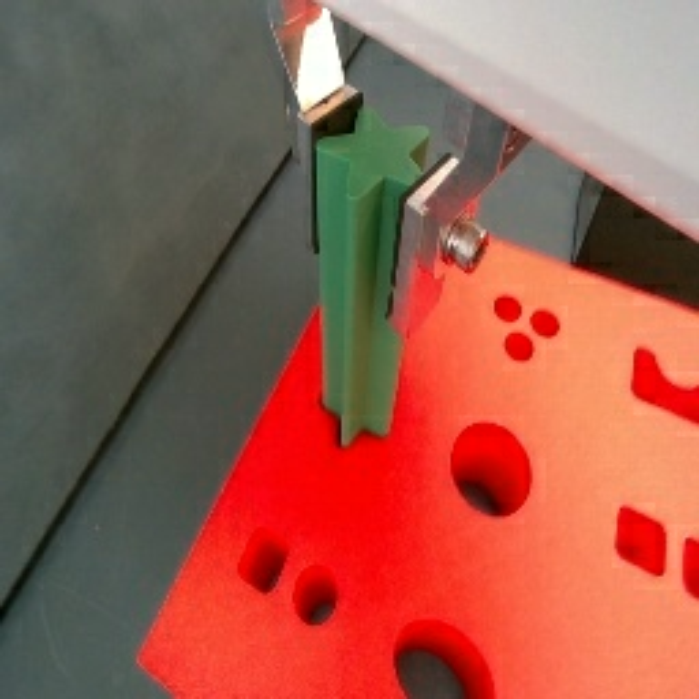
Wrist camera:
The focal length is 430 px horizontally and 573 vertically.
- camera depth of the spot at (x=296, y=28): 11.7 centimetres
- depth at the spot at (x=569, y=604): 16.7 centimetres
- the spot at (x=151, y=91) compared to the spot at (x=533, y=307), nearer: the spot at (x=533, y=307)
- the spot at (x=86, y=640) distance from viewpoint: 22.0 centimetres
- foreground pick, the spot at (x=656, y=252) vs the spot at (x=192, y=607): the spot at (x=192, y=607)
